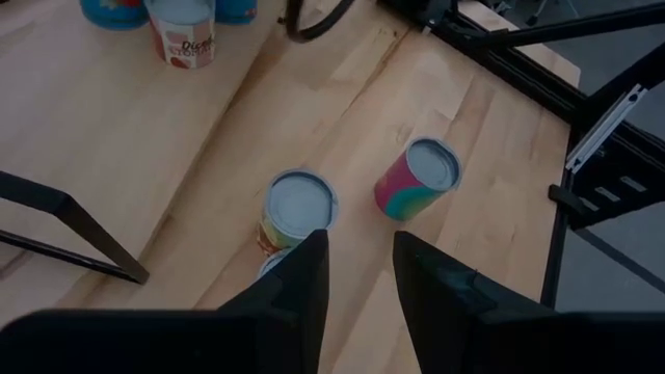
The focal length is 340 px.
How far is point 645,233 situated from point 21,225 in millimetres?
2807

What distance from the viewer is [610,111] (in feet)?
1.76

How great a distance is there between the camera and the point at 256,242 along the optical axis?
345mm

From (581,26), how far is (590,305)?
66.74 inches

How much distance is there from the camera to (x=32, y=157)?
0.899 feet

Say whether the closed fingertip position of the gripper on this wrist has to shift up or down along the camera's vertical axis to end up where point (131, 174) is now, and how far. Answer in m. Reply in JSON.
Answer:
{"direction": "up", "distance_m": 0.033}

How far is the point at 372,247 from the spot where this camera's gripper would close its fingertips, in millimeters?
277

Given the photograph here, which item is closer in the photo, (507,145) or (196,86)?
(196,86)

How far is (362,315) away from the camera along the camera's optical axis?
0.34m

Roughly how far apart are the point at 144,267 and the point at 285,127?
217 mm

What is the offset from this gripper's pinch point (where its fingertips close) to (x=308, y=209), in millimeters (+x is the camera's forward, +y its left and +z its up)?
(181, 33, 3)

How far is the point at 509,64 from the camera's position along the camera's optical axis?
0.60m

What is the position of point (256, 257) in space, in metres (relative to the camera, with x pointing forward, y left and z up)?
(0.338, 0.079, -0.067)

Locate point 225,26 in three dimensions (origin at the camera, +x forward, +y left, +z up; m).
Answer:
(0.400, 0.130, 0.196)

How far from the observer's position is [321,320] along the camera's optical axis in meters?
0.09

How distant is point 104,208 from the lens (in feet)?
0.90

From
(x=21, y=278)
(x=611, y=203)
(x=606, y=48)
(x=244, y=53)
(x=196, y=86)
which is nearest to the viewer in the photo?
(x=21, y=278)

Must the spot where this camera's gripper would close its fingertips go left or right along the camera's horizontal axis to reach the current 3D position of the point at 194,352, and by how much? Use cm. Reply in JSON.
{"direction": "left", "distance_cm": 2.5}

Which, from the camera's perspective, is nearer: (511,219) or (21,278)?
(21,278)

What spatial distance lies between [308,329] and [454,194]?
0.42 m

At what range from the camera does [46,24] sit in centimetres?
33.4

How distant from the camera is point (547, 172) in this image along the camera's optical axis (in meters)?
0.53

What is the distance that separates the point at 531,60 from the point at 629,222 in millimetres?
2075

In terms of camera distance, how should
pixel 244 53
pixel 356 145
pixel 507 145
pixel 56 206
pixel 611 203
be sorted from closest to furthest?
1. pixel 56 206
2. pixel 244 53
3. pixel 356 145
4. pixel 507 145
5. pixel 611 203

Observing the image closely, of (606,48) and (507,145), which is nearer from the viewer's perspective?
(507,145)

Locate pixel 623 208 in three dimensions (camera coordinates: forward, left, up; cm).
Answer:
(66.1, -57.5, -3.6)

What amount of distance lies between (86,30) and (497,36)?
1.920ft
